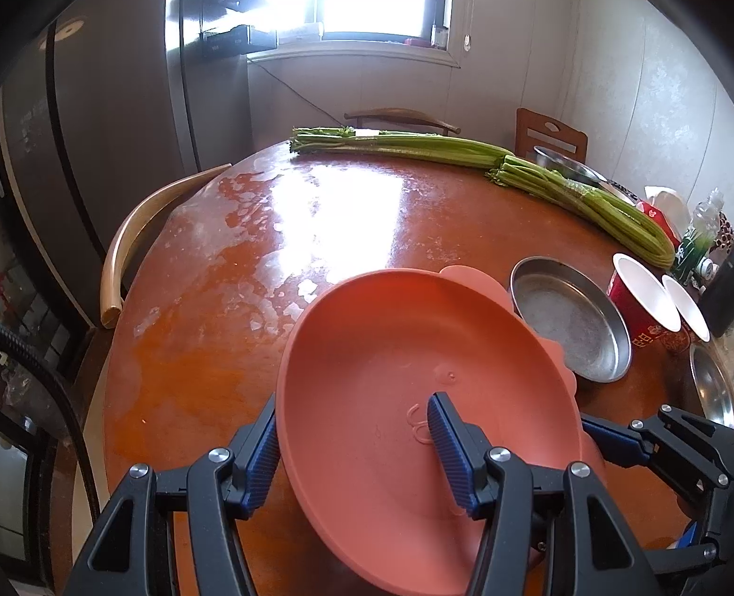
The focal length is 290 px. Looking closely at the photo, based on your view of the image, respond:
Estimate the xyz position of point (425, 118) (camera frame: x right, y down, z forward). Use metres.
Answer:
(0.252, -0.784, 1.062)

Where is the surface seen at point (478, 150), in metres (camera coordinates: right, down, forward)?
(0.203, -0.274, 0.455)

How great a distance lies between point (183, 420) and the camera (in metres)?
0.138

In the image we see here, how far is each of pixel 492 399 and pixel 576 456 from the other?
5.5cm

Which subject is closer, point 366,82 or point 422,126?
point 366,82

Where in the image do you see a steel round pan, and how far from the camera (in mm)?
(570, 319), 219 mm

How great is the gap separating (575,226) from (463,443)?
45.4 centimetres

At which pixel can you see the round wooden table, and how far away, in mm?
[214,324], 192 mm

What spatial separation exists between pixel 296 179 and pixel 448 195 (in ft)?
0.698

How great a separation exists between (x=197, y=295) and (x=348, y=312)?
147 millimetres

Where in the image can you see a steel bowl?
(713, 385)

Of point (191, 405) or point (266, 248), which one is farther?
point (266, 248)

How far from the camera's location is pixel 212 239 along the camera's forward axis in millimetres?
269

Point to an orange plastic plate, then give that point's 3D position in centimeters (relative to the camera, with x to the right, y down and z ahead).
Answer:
[393,395], at (1.3, 4.6, 13.2)

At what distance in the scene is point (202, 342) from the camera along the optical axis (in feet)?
0.591

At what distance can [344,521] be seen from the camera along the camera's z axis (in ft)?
0.252

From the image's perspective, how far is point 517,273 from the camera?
0.231 m

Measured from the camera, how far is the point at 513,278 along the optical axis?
0.218 metres

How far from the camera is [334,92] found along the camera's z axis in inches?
40.22

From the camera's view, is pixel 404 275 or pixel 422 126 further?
pixel 422 126

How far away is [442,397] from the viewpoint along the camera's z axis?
0.110 m

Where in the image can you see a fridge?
(82, 135)
